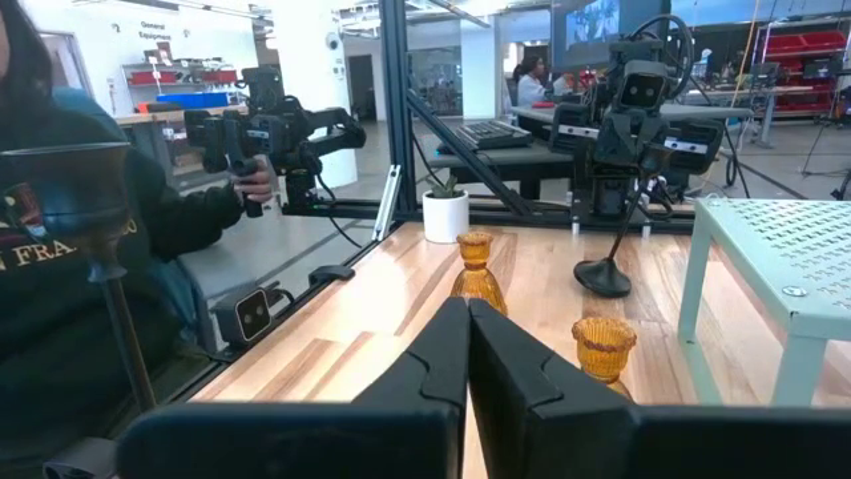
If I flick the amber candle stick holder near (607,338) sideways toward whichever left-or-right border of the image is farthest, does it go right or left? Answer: left
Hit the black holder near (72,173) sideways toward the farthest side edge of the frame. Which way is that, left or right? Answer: right
